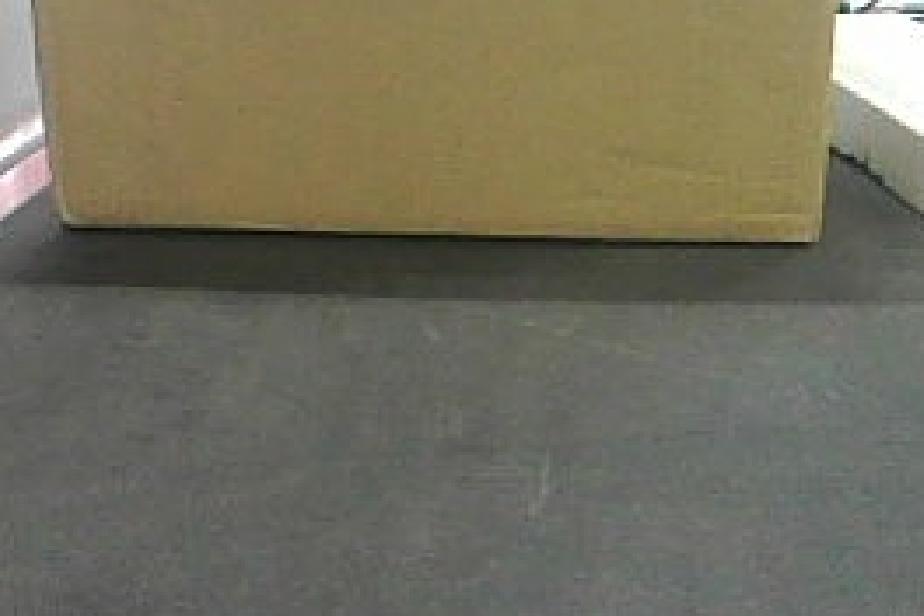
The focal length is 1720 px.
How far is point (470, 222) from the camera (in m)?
0.995
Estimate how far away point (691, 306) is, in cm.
87.3
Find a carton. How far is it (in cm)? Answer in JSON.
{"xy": [435, 5], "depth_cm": 94.8}
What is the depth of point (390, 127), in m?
0.979
